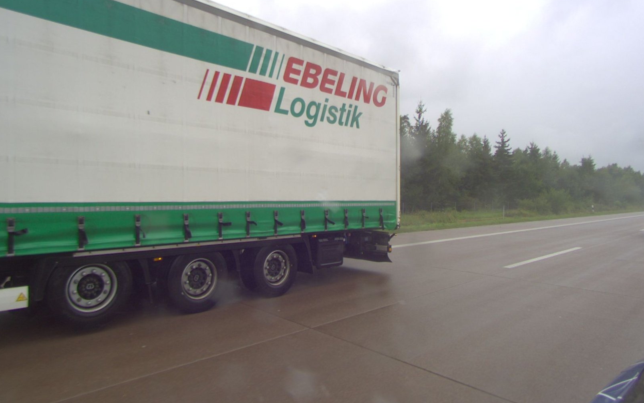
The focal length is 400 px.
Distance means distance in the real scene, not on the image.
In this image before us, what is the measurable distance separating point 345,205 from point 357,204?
1.12 feet

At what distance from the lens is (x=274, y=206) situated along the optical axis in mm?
5847

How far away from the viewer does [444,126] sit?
174 ft

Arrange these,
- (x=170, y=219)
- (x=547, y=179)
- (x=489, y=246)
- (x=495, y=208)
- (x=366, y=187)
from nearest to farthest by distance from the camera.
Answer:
(x=170, y=219) < (x=366, y=187) < (x=489, y=246) < (x=495, y=208) < (x=547, y=179)

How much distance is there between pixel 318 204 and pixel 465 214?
44996 mm

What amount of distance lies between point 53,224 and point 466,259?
29.0 feet

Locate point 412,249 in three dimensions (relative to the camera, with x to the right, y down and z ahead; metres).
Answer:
(2.65, 1.36, 11.96)

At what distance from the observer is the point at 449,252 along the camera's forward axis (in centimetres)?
1150

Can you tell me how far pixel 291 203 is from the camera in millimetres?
6106

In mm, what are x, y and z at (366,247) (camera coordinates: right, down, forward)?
(812, 812, 7439)

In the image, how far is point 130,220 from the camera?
4.48 metres

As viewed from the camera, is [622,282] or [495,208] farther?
[495,208]

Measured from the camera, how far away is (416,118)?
4815cm

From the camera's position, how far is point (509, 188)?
6312 cm

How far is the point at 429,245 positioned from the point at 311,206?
7766mm

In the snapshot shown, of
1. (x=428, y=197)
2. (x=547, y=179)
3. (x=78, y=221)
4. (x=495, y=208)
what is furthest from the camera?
(x=547, y=179)

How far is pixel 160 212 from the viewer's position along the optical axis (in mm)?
4720

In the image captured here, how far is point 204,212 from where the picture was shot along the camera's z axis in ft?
17.2

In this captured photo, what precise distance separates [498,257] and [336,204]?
5.85 meters

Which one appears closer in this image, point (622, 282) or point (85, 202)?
point (85, 202)

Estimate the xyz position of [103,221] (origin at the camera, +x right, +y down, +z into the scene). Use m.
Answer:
(-2.44, 0.22, 4.27)

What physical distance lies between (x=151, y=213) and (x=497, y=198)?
62946 mm

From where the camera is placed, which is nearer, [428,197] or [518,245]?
[518,245]
